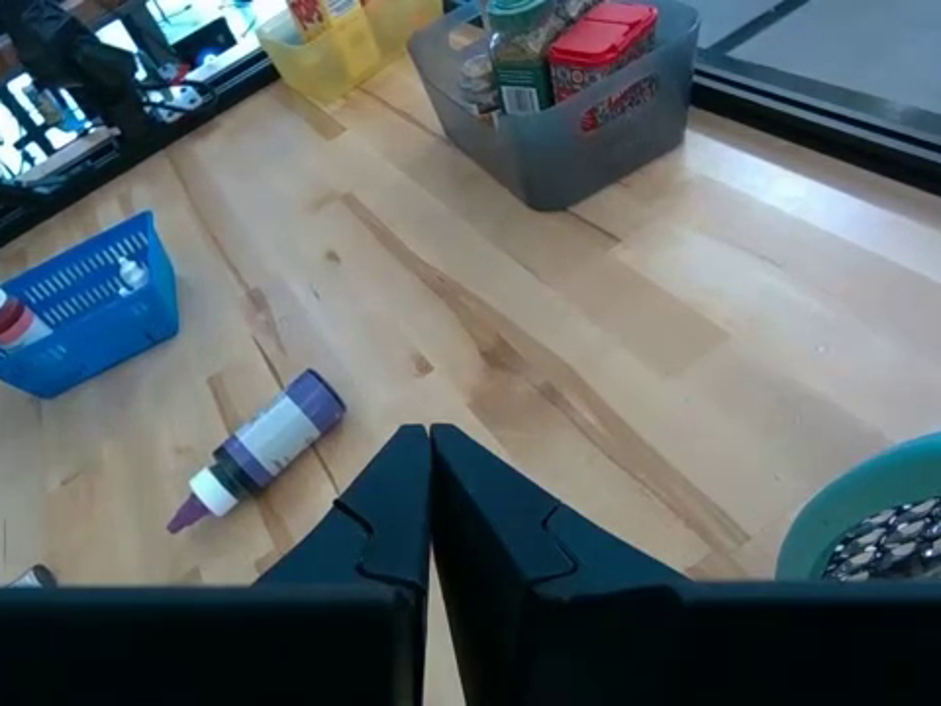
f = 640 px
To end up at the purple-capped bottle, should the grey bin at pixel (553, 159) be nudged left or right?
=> left
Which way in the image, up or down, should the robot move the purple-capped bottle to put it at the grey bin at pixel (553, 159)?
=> up
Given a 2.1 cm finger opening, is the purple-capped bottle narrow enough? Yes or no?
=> no
